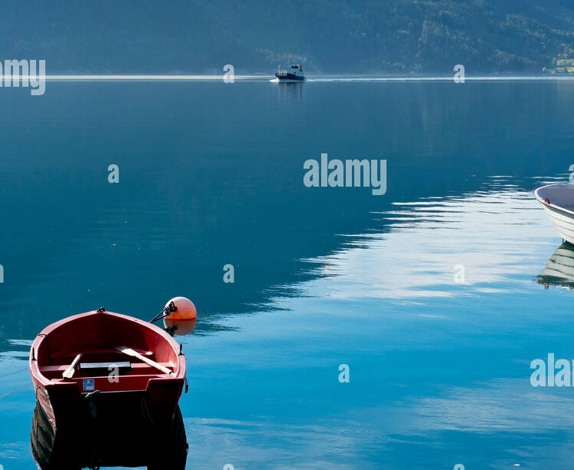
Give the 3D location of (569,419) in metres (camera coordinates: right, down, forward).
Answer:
(5.89, 3.85, 22.17)

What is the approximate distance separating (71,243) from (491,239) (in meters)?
17.3

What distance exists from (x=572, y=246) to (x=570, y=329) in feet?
40.9

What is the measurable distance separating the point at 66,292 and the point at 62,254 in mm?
7235

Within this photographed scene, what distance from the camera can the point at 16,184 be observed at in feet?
212

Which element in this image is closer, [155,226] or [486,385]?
[486,385]

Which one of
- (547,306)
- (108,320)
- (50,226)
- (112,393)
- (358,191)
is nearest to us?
(112,393)

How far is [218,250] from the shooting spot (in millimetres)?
43173

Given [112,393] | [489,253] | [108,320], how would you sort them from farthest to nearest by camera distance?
[489,253] > [108,320] > [112,393]

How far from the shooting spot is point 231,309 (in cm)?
3295

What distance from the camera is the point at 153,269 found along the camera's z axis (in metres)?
39.0

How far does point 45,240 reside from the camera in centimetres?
4547

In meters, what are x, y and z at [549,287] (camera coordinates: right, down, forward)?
(8.75, 1.76, 35.41)

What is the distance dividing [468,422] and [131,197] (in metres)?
39.1

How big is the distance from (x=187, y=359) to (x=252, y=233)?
20.7 metres

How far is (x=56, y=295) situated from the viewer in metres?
34.8

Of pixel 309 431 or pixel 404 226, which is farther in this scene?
pixel 404 226

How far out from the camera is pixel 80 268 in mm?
39152

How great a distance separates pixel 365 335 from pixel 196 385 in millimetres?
6085

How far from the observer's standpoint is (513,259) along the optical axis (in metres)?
40.0

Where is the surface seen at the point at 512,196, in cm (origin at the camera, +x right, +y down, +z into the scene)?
(1235, -212, 5832)

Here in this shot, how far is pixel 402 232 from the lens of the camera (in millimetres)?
46587

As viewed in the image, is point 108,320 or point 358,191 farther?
point 358,191
